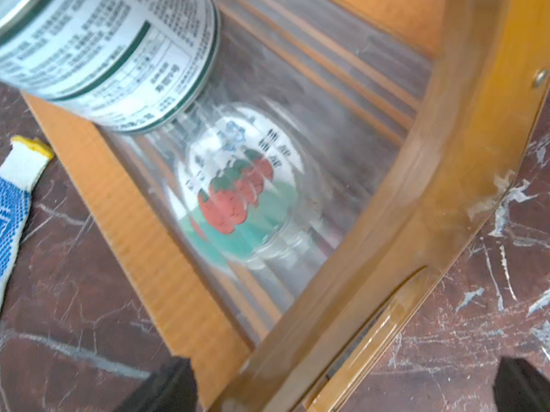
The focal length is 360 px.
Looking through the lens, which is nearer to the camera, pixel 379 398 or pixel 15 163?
pixel 379 398

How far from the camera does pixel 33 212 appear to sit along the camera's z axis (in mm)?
455

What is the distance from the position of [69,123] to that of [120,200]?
5.5 centimetres

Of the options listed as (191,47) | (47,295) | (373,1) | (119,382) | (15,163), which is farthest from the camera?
(15,163)

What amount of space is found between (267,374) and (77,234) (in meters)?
0.36

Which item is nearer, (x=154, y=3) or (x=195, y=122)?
(x=154, y=3)

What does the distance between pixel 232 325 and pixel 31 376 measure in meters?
0.36

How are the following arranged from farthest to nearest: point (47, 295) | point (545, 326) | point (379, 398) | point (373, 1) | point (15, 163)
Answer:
point (15, 163), point (47, 295), point (379, 398), point (545, 326), point (373, 1)

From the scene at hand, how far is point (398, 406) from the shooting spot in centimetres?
23.6

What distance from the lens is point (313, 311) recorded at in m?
0.10

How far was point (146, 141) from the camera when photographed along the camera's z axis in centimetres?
17.1

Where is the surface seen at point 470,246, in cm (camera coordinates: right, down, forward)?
(13.2, 2.6, 22.9)

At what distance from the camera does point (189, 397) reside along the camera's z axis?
0.335 feet

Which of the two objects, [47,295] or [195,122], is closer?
[195,122]

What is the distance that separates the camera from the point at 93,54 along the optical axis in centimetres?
12.7

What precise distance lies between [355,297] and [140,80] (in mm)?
107

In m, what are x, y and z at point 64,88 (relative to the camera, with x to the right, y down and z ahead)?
(-0.069, -0.038, 0.135)

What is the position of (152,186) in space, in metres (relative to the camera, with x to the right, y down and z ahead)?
(-0.049, -0.009, 0.163)

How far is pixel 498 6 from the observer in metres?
0.06

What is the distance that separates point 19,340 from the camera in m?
0.42

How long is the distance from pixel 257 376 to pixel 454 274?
0.581ft

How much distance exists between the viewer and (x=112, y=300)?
0.37m

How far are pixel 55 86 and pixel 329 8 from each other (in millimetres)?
99
